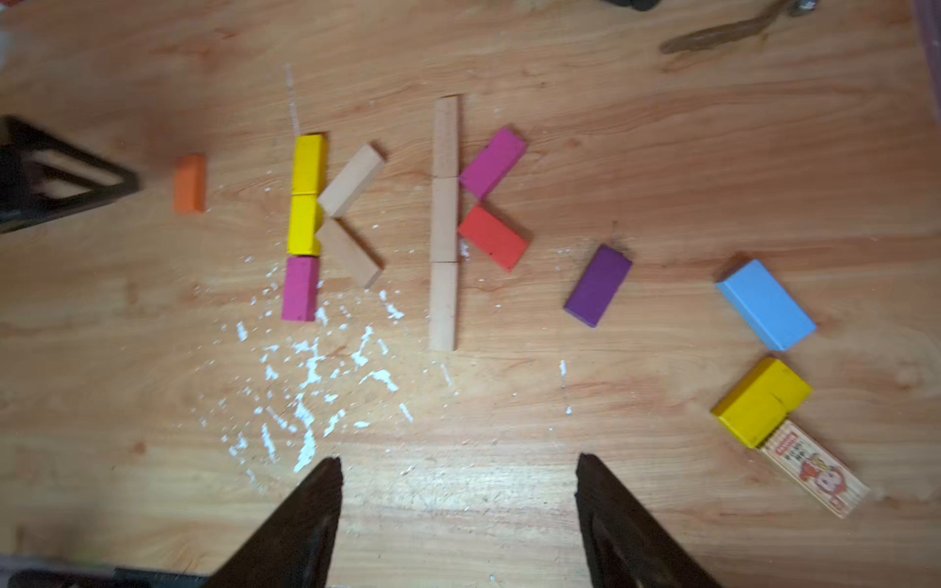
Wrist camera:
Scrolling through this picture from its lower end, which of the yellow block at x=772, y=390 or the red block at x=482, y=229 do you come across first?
the yellow block
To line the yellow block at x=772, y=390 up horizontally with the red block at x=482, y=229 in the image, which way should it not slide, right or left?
right
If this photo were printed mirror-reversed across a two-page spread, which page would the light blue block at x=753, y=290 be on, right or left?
left
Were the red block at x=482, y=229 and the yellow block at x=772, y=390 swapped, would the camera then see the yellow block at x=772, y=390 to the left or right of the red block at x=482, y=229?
left
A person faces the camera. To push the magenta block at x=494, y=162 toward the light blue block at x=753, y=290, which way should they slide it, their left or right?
left
